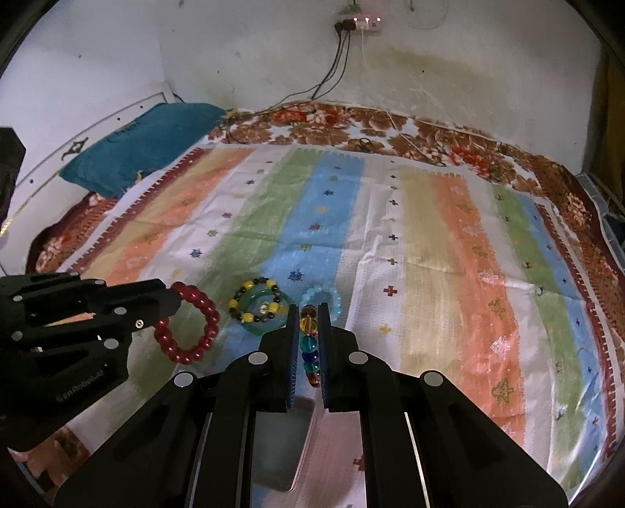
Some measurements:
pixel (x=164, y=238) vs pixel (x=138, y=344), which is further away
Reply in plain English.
Comparing how far pixel (x=164, y=238) and pixel (x=138, y=344) are from the camera, the farther is pixel (x=164, y=238).
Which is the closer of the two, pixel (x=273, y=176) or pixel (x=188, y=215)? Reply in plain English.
Of pixel (x=273, y=176) and pixel (x=188, y=215), the shallower in depth is pixel (x=188, y=215).
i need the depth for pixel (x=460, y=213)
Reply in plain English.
The camera is separated from pixel (x=460, y=213) by 466mm.
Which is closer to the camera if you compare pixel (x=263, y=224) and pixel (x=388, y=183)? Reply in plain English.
For pixel (x=263, y=224) versus pixel (x=388, y=183), closer to the camera is pixel (x=263, y=224).
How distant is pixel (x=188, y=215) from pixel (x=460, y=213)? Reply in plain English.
Going straight from pixel (x=460, y=213) to pixel (x=188, y=215) covers 605mm.
